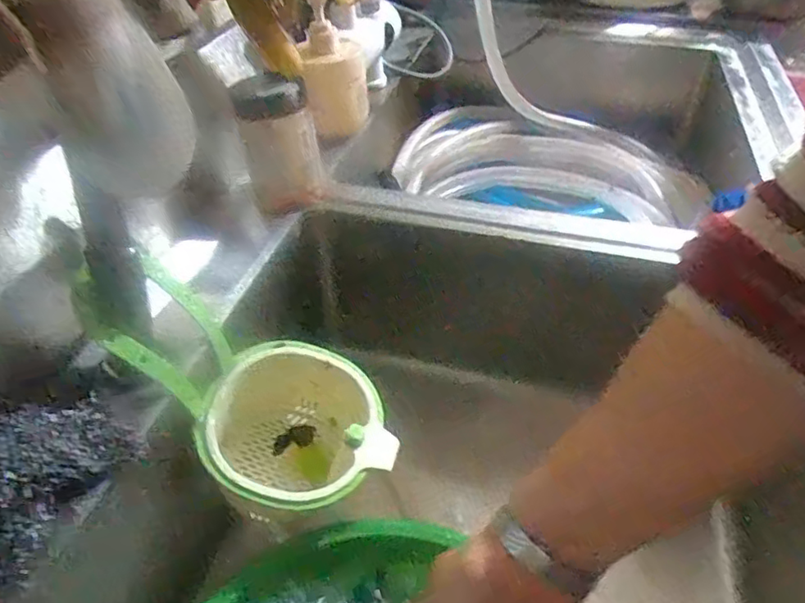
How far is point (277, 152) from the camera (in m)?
0.502
